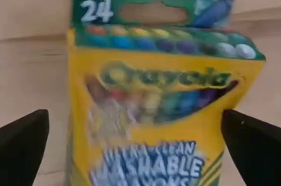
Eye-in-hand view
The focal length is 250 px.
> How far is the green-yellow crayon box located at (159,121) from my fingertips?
0.9 cm.
